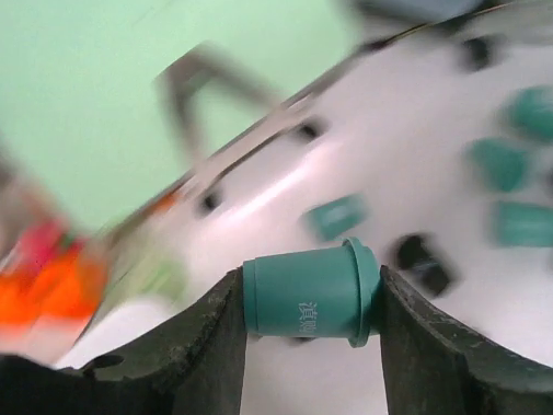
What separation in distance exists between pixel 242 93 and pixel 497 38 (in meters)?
0.251

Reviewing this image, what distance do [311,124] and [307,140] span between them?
0.71 inches

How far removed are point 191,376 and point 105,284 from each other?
37.7 centimetres

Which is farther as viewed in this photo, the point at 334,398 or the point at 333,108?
the point at 333,108

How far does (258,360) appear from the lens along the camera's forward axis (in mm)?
339

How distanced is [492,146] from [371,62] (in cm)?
19.8

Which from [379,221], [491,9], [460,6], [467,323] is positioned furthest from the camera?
[491,9]

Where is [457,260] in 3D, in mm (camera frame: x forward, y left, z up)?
(311, -134, -39)

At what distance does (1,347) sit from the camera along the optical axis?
46.3cm

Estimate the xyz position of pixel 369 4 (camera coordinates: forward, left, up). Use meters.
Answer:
(0.522, -0.113, 0.245)

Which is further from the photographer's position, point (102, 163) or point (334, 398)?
point (102, 163)

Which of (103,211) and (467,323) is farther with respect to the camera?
(103,211)

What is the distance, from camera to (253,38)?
40.2 cm

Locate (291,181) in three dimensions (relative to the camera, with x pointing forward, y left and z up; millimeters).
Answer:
(430, -16, 26)

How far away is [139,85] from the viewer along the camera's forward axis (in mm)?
405

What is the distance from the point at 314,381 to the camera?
310 millimetres

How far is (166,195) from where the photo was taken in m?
0.475

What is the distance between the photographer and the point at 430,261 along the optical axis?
0.294 m

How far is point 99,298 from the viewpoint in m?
0.424

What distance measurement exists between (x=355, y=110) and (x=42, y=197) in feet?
1.067

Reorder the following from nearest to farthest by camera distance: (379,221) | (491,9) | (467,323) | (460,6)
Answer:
(467,323), (379,221), (460,6), (491,9)

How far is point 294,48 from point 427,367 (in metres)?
0.371

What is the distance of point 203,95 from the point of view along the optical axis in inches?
15.70
